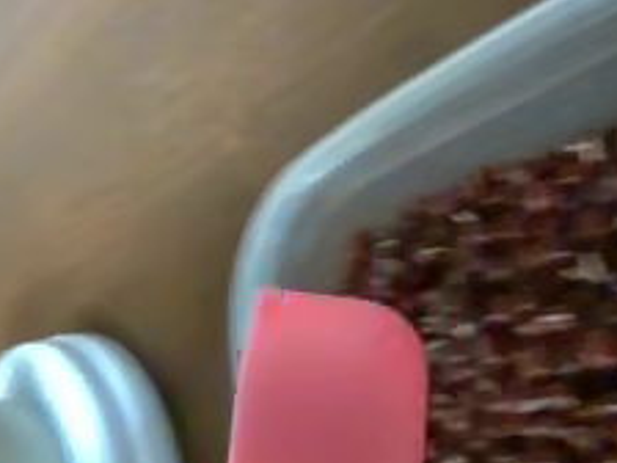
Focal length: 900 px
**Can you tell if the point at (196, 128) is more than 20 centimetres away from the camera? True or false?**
true

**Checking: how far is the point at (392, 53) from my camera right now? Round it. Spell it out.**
twenty-nine centimetres

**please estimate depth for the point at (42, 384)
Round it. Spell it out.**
thirty-six centimetres

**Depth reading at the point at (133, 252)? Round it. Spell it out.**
forty centimetres

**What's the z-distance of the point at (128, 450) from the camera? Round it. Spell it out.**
thirty-four centimetres

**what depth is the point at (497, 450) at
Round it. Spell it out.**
nineteen centimetres

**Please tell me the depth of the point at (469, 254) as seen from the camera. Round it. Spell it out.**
twenty centimetres

